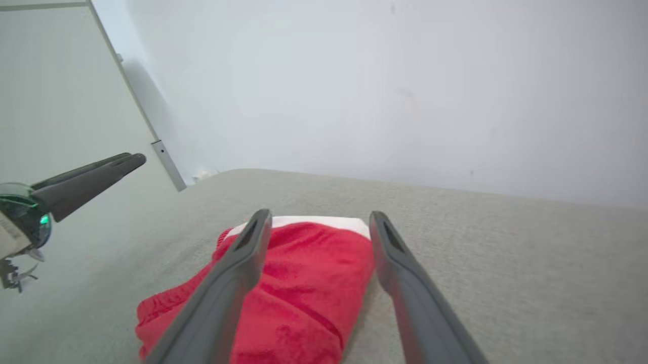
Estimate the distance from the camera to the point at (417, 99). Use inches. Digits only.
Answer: 20.3
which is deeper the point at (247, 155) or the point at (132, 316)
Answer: point at (247, 155)
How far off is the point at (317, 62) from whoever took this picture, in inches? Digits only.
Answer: 23.6
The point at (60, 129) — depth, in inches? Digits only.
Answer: 29.9
